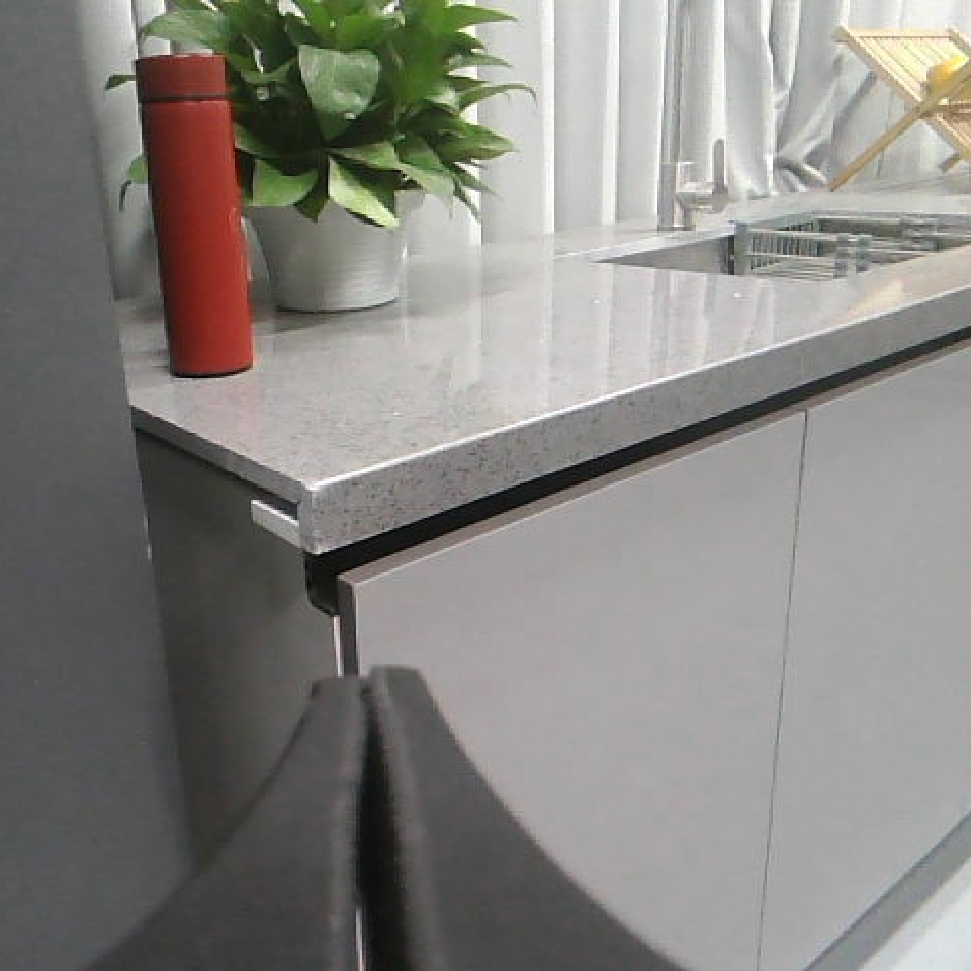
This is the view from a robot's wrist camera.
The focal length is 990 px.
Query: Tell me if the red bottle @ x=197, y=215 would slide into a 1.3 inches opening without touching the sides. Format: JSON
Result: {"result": false}
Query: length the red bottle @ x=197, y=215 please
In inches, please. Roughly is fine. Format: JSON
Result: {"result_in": 10}
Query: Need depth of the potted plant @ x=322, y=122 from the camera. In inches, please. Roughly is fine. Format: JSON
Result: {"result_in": 36}
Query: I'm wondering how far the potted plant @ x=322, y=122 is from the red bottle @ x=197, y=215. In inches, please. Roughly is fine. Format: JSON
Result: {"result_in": 8}
